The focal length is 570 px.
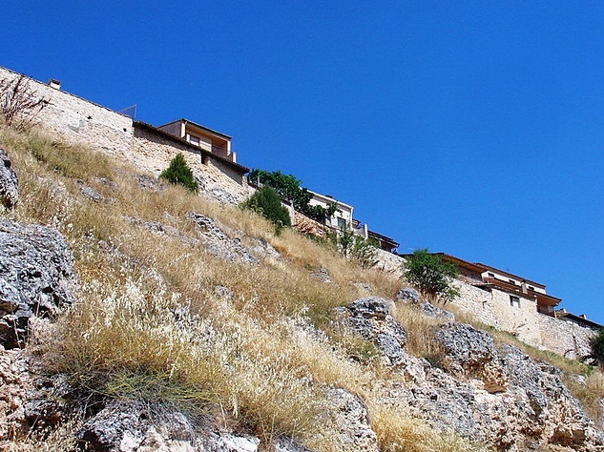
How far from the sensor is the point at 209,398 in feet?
13.3

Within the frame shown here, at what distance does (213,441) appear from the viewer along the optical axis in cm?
378

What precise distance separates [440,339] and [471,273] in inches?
1378

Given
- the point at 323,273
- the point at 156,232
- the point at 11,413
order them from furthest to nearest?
1. the point at 323,273
2. the point at 156,232
3. the point at 11,413

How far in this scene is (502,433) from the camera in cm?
861

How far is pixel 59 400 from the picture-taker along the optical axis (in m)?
3.59

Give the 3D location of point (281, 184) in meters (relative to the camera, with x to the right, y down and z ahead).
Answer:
(-1.41, -2.93, 40.59)

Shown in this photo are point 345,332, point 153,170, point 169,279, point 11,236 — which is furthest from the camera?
point 153,170

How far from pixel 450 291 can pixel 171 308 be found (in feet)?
53.4

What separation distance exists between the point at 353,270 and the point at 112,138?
11.5 metres

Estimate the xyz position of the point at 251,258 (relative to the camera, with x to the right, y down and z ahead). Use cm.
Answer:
(-99, 65, 1130)

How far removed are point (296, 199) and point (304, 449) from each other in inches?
1390

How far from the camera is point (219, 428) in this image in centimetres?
396

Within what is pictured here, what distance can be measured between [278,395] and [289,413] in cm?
17

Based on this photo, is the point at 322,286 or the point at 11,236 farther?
the point at 322,286

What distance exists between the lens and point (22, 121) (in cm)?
1410

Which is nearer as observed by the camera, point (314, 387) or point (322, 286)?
point (314, 387)

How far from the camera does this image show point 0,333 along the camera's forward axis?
3.71 m

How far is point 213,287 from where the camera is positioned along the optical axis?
25.4ft

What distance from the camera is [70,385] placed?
368 centimetres

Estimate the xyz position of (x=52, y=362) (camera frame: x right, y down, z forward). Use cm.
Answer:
(-163, 90, 379)

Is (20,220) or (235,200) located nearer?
(20,220)

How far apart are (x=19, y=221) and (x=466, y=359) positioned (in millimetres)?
6885
